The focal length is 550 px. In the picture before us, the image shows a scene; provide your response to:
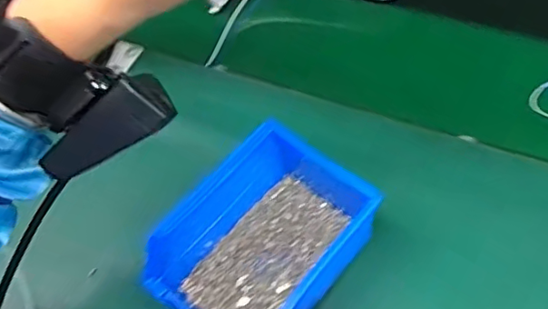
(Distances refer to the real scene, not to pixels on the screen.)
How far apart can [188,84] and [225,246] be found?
0.621ft

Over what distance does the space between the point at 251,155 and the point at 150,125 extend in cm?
10.9

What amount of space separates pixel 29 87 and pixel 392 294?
0.873 ft

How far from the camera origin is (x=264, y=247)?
42.8 centimetres

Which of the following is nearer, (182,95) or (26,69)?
(26,69)

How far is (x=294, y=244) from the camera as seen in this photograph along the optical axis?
426 mm

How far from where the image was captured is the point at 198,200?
0.391m

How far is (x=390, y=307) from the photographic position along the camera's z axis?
1.293 feet

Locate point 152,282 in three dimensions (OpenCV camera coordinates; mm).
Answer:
(-80, 86, 398)

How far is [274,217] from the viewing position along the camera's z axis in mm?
434

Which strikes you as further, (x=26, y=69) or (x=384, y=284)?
(x=384, y=284)

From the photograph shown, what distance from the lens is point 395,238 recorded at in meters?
0.423

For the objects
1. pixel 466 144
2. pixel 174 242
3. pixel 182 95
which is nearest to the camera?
pixel 174 242

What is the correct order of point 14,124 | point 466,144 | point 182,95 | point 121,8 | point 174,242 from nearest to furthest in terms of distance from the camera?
1. point 121,8
2. point 14,124
3. point 174,242
4. point 466,144
5. point 182,95

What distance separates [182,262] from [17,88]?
0.573ft

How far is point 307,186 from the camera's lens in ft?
1.446

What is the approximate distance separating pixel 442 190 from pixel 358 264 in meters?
0.094

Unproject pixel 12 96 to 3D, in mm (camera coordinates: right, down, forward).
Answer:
(-122, -28, 287)

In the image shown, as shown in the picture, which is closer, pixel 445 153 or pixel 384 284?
pixel 384 284

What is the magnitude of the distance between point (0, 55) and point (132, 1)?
6.4 centimetres

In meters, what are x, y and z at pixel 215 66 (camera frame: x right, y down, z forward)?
(-0.054, -0.085, 0.550)

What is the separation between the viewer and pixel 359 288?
0.404 meters

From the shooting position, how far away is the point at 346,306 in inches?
15.78
